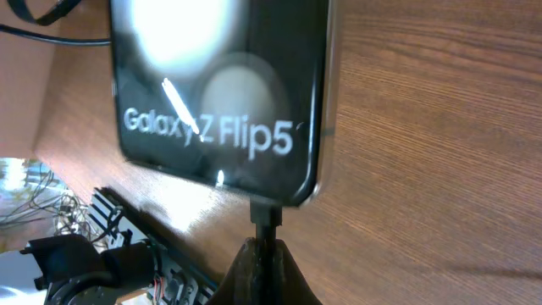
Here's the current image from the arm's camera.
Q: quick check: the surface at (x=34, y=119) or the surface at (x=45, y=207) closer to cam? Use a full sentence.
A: Depth-wise, of the surface at (x=34, y=119) and the surface at (x=45, y=207), the nearer is the surface at (x=34, y=119).
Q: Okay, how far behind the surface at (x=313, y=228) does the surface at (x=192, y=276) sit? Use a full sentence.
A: The range offset of the surface at (x=192, y=276) beyond the surface at (x=313, y=228) is 53 mm.
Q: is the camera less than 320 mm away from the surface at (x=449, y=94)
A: Yes
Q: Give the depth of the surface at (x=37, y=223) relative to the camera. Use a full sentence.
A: Relative to the camera, the surface at (x=37, y=223) sits at a depth of 2224 mm.
